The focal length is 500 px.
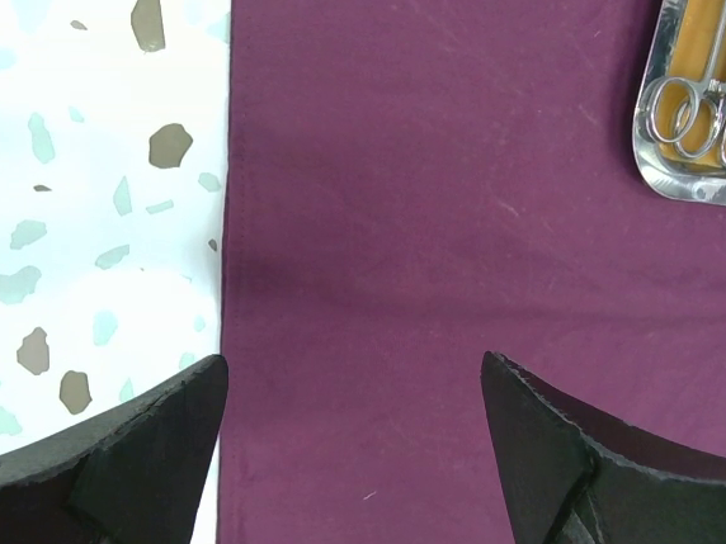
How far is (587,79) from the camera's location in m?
0.215

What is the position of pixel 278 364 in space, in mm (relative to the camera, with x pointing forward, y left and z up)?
(226, 38, -42)

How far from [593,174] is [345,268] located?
0.124m

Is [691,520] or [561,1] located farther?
[561,1]

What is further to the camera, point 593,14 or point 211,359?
point 593,14

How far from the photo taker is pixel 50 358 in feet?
0.681

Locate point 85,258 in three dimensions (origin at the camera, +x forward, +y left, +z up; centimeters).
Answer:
(20.0, 11.0, 0.5)

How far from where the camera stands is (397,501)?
0.261 m

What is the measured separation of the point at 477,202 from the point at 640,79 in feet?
0.306

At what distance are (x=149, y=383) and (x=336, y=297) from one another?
0.090 m

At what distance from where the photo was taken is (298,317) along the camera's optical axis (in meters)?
0.221

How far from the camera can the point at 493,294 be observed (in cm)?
23.5

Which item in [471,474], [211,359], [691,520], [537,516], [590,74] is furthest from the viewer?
[471,474]

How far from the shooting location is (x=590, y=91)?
0.217 metres

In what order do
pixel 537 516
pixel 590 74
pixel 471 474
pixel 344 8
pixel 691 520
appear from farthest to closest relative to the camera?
pixel 471 474
pixel 590 74
pixel 344 8
pixel 537 516
pixel 691 520

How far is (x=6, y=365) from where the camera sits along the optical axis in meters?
0.205

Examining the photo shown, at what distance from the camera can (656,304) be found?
25.6cm

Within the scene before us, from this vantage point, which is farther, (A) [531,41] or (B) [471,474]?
(B) [471,474]

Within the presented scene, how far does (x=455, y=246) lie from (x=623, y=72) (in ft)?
0.357

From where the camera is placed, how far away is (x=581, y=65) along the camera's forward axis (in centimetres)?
21.3

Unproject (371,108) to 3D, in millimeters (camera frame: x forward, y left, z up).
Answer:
(202, -3, 67)

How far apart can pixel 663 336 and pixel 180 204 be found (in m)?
0.255
